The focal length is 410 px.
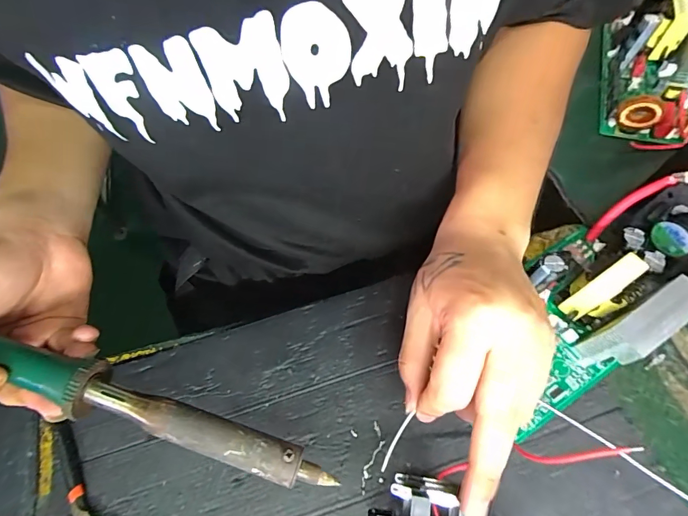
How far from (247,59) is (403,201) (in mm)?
160

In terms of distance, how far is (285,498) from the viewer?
0.281 m

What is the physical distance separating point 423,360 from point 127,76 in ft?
0.770

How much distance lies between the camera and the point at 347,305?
343mm

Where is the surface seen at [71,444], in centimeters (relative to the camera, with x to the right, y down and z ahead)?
(-20.4, 14.0, 28.5)

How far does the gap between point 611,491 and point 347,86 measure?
30.8 cm

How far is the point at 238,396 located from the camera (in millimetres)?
310

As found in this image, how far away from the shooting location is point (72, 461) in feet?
0.922

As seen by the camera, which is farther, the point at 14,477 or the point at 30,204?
the point at 14,477

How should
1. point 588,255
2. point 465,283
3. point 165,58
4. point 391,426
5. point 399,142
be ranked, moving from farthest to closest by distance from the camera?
point 588,255
point 391,426
point 399,142
point 465,283
point 165,58

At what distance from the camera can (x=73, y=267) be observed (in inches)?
10.56

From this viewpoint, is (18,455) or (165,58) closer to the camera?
(165,58)

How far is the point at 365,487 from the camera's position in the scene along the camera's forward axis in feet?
0.932

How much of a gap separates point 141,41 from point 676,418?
41.5cm

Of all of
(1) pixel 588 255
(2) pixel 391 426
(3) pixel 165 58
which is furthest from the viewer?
(1) pixel 588 255

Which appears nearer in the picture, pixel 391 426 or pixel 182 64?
pixel 182 64

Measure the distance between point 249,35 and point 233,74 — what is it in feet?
0.075

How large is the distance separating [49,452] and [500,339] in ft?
1.093

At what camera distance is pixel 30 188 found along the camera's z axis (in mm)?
261

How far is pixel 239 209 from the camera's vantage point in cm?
30.5

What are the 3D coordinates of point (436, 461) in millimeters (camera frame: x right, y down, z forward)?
(64, 142, 292)

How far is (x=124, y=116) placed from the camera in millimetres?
233

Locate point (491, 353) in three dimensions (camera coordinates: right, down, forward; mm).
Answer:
(77, 50, 222)
